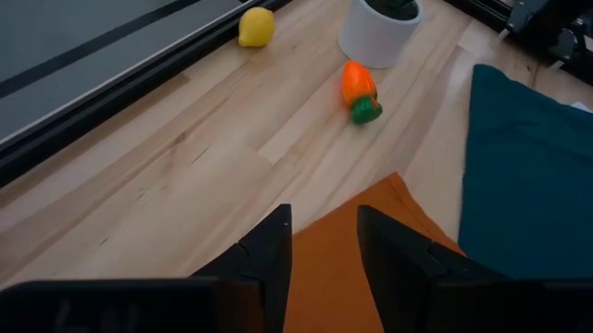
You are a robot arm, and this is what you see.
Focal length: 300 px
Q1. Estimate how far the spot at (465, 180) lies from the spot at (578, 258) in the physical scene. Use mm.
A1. 145 mm

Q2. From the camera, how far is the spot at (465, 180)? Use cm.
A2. 35.7 cm

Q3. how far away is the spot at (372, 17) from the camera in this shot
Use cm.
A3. 36.8 cm

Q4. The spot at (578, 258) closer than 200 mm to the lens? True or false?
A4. false

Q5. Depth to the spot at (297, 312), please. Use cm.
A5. 23.6 cm

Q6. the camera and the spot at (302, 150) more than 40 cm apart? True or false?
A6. false

